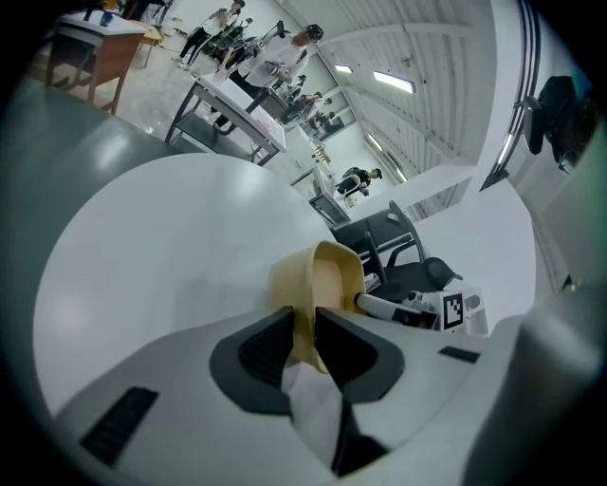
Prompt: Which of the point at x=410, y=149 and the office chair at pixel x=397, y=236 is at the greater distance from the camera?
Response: The point at x=410, y=149

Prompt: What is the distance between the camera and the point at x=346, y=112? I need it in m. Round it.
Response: 4.17 meters

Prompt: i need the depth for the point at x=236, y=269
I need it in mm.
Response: 129 millimeters

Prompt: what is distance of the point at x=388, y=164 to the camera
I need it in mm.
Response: 4134 millimeters

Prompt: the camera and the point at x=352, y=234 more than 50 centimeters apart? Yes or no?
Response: Yes

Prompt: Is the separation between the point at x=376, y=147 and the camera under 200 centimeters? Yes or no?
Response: No

